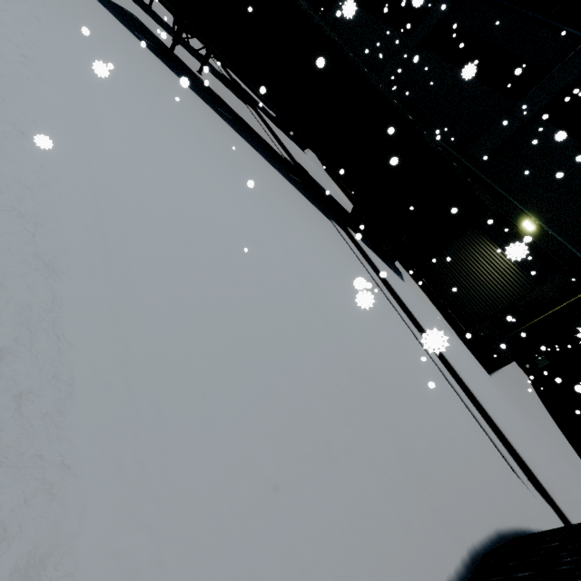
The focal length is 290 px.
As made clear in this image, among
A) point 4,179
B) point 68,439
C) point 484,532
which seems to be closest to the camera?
point 68,439

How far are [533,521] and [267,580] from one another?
668 cm

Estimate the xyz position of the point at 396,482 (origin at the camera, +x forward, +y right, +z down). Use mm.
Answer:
(3957, 1441, 2615)

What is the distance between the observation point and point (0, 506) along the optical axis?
1610 millimetres

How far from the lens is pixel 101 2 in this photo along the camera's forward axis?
9953mm

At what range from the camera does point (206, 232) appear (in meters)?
4.89

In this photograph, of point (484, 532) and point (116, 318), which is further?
point (484, 532)

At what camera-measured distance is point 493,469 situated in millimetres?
6285

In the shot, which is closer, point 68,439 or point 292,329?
point 68,439

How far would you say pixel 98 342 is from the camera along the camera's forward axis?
2.59 m

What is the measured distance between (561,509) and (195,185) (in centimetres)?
1079

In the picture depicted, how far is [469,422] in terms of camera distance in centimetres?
716

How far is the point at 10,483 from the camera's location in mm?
1679

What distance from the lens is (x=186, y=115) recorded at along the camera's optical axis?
812cm

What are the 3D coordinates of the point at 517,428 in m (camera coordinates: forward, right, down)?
(8.65, 6.77, 4.09)

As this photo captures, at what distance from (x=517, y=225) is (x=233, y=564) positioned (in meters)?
15.7

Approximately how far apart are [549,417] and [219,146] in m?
18.7

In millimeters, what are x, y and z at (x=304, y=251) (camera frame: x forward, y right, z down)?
(7277, 352, -967)

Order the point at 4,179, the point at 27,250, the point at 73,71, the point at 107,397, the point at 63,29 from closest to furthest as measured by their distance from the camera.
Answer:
1. the point at 107,397
2. the point at 27,250
3. the point at 4,179
4. the point at 73,71
5. the point at 63,29

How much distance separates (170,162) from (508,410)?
11.8 metres

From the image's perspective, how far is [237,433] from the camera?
2.89 meters

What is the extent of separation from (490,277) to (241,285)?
1358cm

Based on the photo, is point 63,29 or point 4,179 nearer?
point 4,179
